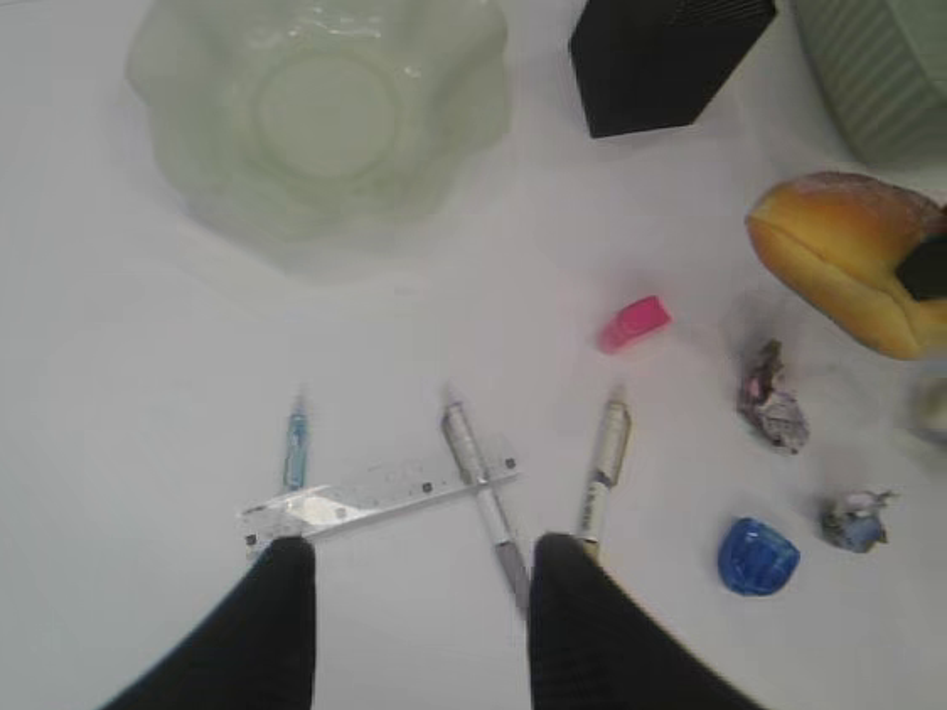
If I'm looking through this camera, how far away is the blue pen at column 297, row 422 in m?

approximately 0.468m

0.1m forward along the gripper axis — would that still leave it short of the grey pen at column 454, row 425?

yes

Is the blue pen at column 297, row 422 located on the left relative to the gripper in this image?

yes

What's the along-axis gap between the gripper tips and the pink sharpener in m?

approximately 0.354m

What is the lateral distance, with direction, from the gripper tips to the pink sharpener in m?

right 0.128m

